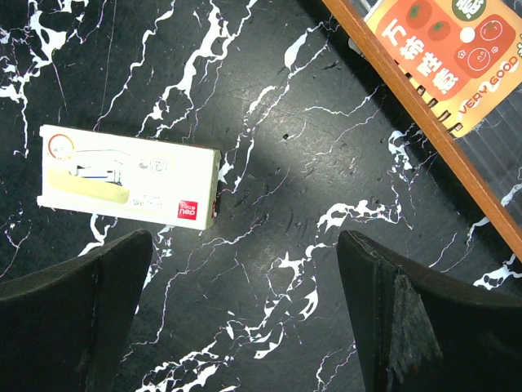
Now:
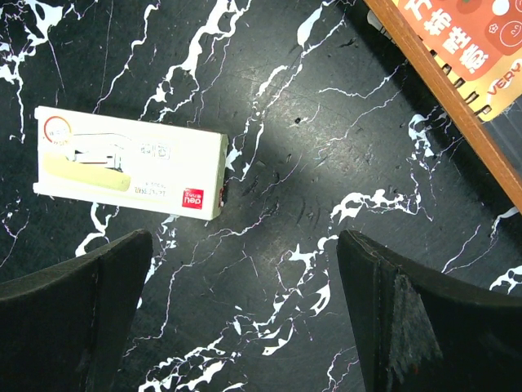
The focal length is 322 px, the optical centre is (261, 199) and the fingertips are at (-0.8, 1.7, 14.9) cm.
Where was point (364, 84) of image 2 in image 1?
[346, 103]
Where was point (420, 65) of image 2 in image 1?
[395, 87]
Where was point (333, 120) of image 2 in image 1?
[318, 136]
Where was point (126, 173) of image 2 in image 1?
[125, 186]
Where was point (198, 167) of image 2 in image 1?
[193, 180]
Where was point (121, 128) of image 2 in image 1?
[120, 145]
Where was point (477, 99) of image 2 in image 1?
[449, 117]
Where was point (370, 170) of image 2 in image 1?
[354, 182]
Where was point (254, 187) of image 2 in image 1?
[246, 198]
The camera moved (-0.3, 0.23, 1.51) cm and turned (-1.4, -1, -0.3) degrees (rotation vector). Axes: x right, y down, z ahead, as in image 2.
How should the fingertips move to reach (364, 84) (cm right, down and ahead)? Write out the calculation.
In image 1: (346, 103)
Lens distortion: small
Corrected for the turn = (346, 103) rotated by (1.4, 1, 0.3) degrees = (353, 94)
Disparity in x = 353 − 364 = -11 px
Pixels from centre = 353 − 261 = 92 px
Depth = (focal length × move right − pixels from centre × move ahead) ÷ disparity = (322 × (-0.3) − 92 × 1.51) ÷ (-11) = (-96.6 − 138.92) ÷ (-11) = -235.52 ÷ (-11) = 21.4 cm
Right of the camera = (x − centre x) × depth ÷ focal length = (364 − 261) × 21.4 ÷ 322 = 6.8 cm
Down from the camera = (y − centre y) × depth ÷ focal length = (84 − 199) × 21.4 ÷ 322 = -7.6 cm
From the fingertips = (right, down, depth) − fingertips = (6.8, -7.6, 21.4) − (-0.8, 1.7, 14.9) = (7.6, -9.3, 6.5) cm
If I closed now, would that point be between the fingertips? no
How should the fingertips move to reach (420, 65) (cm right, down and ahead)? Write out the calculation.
In image 1: (395, 87)
Lens distortion: small
Corrected for the turn = (395, 87) rotated by (1.4, 1, 0.3) degrees = (403, 78)
Disparity in x = 403 − 420 = -17 px
Pixels from centre = 403 − 261 = 142 px
Depth = (focal length × move right − pixels from centre × move ahead) ÷ disparity = (322 × (-0.3) − 142 × 1.51) ÷ (-17) = (-96.6 − 214.42) ÷ (-17) = -311.02 ÷ (-17) = 18.3 cm
Right of the camera = (x − centre x) × depth ÷ focal length = (420 − 261) × 18.3 ÷ 322 = 9.0 cm
Down from the camera = (y − centre y) × depth ÷ focal length = (65 − 199) × 18.3 ÷ 322 = -7.6 cm
From the fingertips = (right, down, depth) − fingertips = (9.0, -7.6, 18.3) − (-0.8, 1.7, 14.9) = (9.8, -9.3, 3.4) cm
If I closed now, would that point be between the fingertips? no
